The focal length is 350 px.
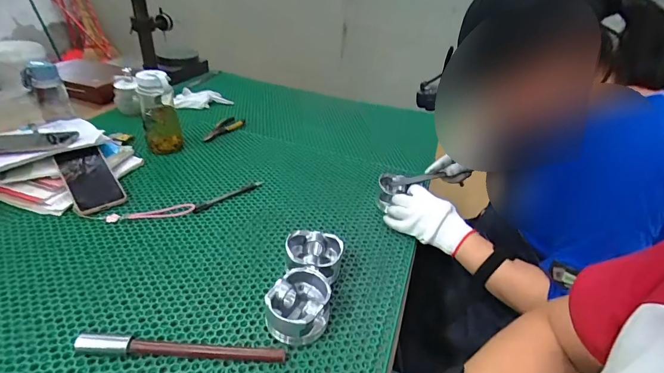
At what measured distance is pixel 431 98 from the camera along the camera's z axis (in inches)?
23.12

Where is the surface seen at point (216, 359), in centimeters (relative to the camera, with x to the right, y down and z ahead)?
(-13.8, 20.7, 41.6)

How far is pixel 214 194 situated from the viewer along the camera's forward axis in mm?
696

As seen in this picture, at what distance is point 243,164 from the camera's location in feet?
2.61

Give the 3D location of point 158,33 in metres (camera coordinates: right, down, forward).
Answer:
(-0.556, -0.491, 1.110)

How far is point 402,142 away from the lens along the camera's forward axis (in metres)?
1.15

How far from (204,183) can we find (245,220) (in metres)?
0.15

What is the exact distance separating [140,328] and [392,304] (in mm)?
342

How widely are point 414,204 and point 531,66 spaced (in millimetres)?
290

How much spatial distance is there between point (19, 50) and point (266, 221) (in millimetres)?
2276

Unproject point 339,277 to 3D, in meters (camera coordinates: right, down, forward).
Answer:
(0.012, 0.142, 0.540)

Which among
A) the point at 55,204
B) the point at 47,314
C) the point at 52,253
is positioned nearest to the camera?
the point at 47,314

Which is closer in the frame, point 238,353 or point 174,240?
point 238,353

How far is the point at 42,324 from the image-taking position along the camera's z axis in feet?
1.45

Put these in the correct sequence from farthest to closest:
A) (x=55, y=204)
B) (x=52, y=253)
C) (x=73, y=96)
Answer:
(x=73, y=96), (x=55, y=204), (x=52, y=253)

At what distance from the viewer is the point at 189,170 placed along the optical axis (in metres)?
0.75

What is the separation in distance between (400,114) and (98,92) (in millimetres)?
895

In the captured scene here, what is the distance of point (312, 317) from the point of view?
42.3cm

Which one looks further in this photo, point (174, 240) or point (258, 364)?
point (174, 240)

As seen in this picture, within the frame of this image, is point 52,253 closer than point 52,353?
No

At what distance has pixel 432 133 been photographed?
3.691 feet

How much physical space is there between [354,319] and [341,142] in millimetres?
680

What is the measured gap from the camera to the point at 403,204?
2.045 ft
